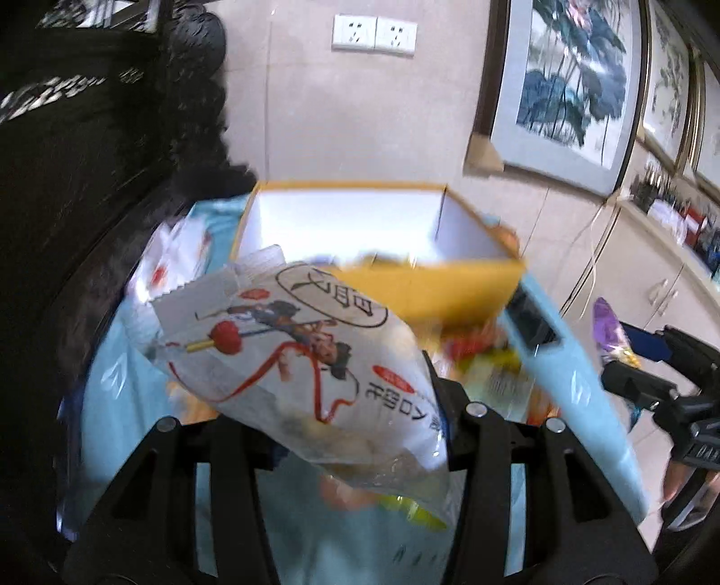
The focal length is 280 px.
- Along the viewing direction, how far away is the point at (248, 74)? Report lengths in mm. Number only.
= 408
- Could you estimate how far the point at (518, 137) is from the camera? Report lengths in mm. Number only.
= 528
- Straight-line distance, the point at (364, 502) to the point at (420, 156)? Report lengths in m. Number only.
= 0.648
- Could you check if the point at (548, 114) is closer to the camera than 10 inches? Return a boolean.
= False
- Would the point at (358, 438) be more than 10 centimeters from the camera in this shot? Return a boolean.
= False
